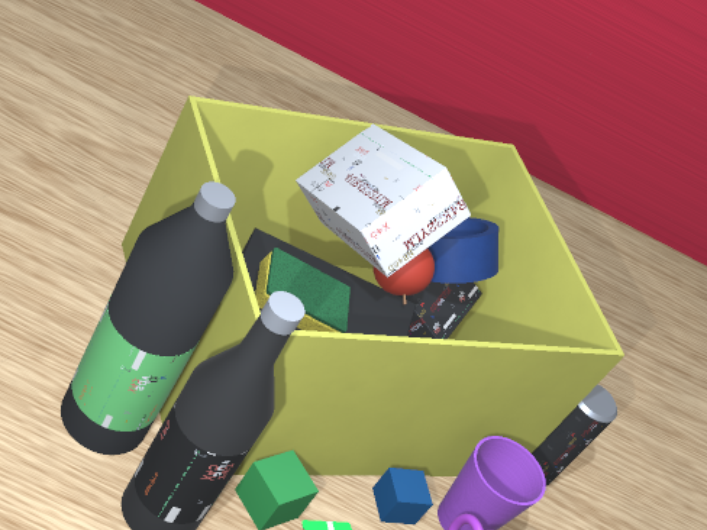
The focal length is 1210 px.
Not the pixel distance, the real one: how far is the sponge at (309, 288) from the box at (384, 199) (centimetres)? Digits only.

11.3

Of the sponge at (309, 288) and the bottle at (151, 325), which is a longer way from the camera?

sponge

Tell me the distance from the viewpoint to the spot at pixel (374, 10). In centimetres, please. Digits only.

168.2

